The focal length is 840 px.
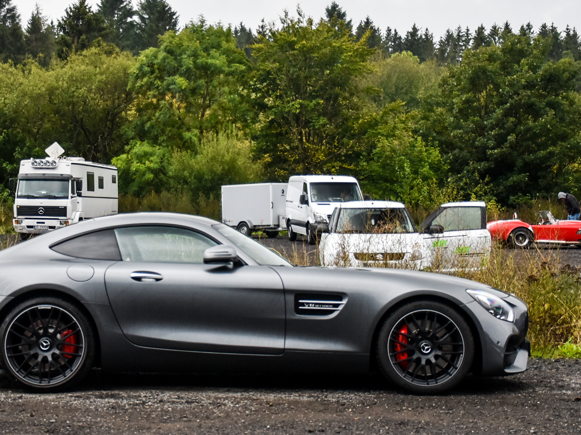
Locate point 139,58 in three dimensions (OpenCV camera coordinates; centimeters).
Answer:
(-871, -923, 4768)

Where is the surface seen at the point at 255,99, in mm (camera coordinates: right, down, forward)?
(-1741, -5898, 41584)

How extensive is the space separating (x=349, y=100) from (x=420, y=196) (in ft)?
21.7

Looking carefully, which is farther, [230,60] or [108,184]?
[230,60]

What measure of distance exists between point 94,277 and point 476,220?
1228 cm

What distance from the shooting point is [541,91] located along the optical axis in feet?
136

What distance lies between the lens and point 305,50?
40.0 m

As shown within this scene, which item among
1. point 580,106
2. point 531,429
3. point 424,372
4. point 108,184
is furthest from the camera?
point 580,106

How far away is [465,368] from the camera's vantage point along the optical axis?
616 cm

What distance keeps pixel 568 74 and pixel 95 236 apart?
1530 inches

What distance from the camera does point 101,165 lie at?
113ft

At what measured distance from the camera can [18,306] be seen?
20.0 feet

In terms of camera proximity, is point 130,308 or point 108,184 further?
point 108,184

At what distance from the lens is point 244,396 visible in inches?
238

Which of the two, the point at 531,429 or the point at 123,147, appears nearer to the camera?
the point at 531,429

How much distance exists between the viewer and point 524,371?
21.1ft

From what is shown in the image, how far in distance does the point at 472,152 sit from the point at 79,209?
19939 millimetres

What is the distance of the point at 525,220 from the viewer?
33791 millimetres

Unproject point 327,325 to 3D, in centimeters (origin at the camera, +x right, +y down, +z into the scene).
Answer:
(27, 79, 614)

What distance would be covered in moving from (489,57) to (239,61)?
13.7 m

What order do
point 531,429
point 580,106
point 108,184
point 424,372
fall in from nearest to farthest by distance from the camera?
point 531,429 → point 424,372 → point 108,184 → point 580,106

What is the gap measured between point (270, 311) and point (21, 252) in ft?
6.57

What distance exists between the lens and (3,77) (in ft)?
158
